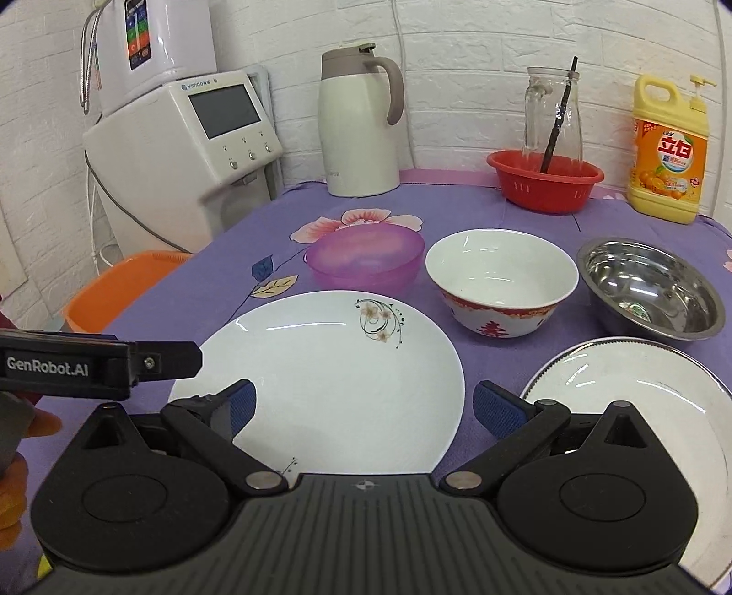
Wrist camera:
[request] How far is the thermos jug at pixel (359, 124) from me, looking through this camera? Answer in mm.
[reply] 485 mm
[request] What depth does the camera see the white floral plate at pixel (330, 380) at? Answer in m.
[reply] 0.220 m
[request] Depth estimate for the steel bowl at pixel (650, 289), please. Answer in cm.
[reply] 22.4 cm
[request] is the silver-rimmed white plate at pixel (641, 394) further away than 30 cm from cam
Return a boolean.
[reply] False
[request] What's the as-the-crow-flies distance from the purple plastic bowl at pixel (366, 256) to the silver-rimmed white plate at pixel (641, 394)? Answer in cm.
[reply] 26.2 cm
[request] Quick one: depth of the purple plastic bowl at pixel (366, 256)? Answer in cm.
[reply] 32.6 cm
